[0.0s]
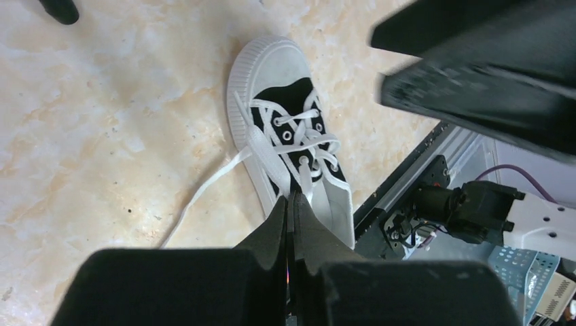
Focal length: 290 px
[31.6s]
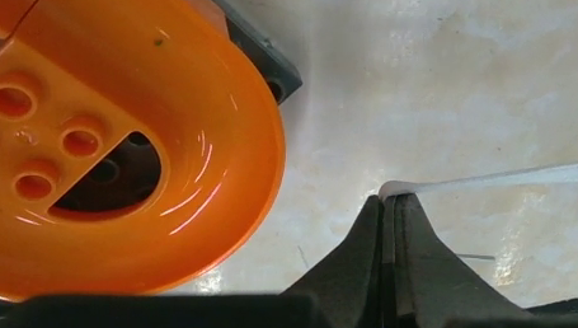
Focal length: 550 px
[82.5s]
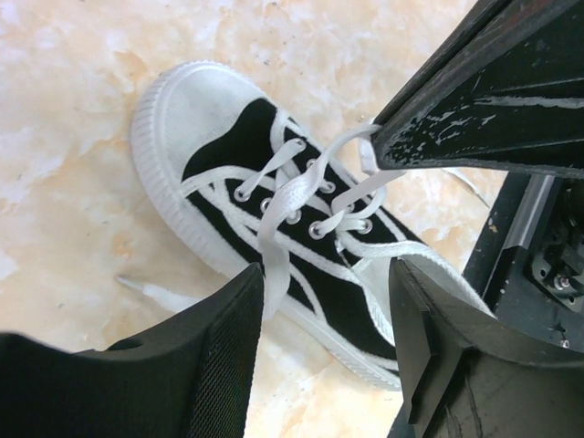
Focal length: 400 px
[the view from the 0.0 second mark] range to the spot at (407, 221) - 20 inches.
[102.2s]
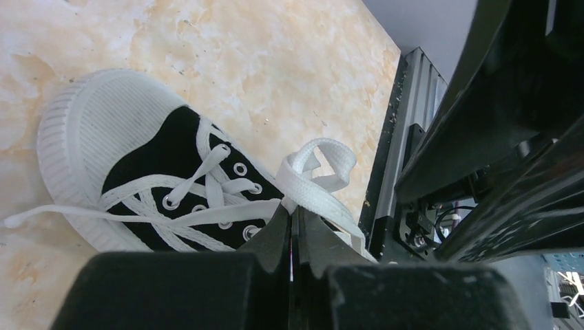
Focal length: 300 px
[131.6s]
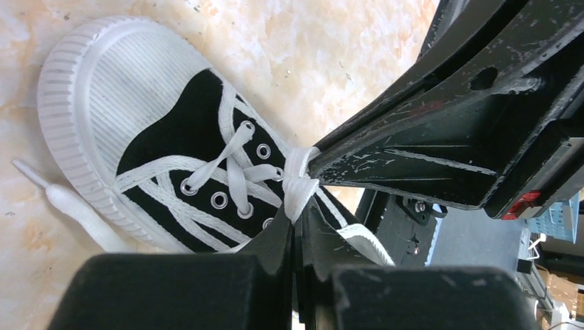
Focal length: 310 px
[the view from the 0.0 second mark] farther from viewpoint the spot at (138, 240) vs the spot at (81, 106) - The spot at (138, 240).
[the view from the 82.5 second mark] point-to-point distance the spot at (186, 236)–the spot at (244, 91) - 3 inches.
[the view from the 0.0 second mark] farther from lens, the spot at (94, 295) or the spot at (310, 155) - The spot at (310, 155).
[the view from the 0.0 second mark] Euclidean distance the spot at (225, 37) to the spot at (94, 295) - 12 inches.
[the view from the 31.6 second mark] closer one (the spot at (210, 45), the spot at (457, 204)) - The spot at (210, 45).
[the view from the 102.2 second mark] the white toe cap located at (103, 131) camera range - 6 inches.
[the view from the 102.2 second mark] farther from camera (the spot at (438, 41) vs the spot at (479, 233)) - The spot at (438, 41).
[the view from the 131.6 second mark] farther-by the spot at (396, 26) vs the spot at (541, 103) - 10 inches.
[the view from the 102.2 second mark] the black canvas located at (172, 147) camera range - 7 inches.
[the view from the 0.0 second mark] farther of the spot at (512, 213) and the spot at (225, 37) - The spot at (512, 213).
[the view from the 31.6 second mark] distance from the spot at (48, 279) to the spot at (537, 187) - 7 inches.
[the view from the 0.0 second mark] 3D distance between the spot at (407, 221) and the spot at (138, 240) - 16 inches.
